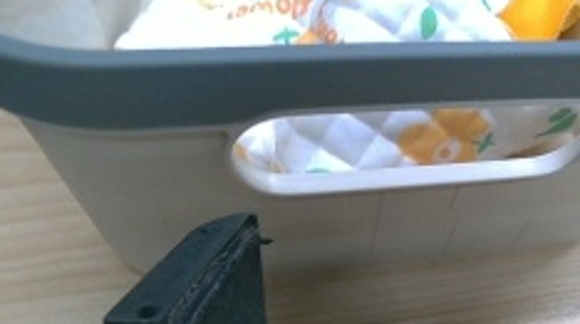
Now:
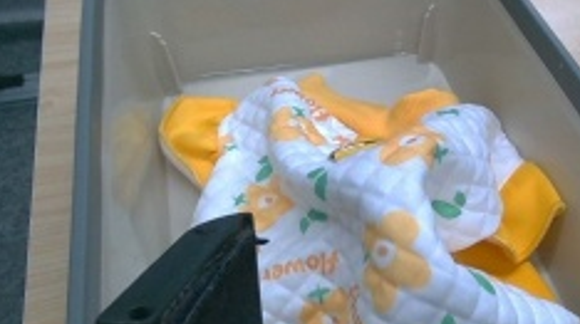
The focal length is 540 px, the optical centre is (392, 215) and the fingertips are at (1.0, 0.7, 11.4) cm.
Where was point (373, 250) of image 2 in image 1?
out of view
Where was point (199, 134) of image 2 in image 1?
out of view
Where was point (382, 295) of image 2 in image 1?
out of view
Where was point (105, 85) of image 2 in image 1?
out of view
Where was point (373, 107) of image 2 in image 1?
out of view
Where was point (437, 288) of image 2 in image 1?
out of view
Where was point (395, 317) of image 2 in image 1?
[365, 3]
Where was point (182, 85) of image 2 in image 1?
out of view
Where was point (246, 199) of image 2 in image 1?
out of view
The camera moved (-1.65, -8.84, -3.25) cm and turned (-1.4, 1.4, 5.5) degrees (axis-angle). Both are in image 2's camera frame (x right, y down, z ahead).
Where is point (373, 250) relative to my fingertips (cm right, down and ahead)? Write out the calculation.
Match in image 1: out of view, so can't triangulate
Depth ≈ 17.3 cm
Right of the camera = (x - centre x) * depth / focal length = (373 - 392) * 17.3 / 540 = -0.6 cm
Down from the camera = (y - centre y) * depth / focal length = (250 - 215) * 17.3 / 540 = 1.1 cm
From the fingertips = (right, down, depth) - fingertips = (-0.6, 1.1, 17.3) - (1.0, 0.7, 11.4) = (-1.6, 0.4, 5.9) cm
If I closed now, would that point be between the fingertips? no
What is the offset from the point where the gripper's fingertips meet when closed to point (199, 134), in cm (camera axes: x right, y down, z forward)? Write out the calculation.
Match in image 1: out of view, so can't triangulate
Depth ≈ 27.7 cm
Right of the camera = (x - centre x) * depth / focal length = (199 - 392) * 27.7 / 540 = -9.9 cm
Down from the camera = (y - centre y) * depth / focal length = (134 - 215) * 27.7 / 540 = -4.2 cm
From the fingertips = (right, down, depth) - fingertips = (-9.9, -4.2, 27.7) - (1.0, 0.7, 11.4) = (-10.9, -4.9, 16.3) cm
If I closed now, would that point be between the fingertips? no
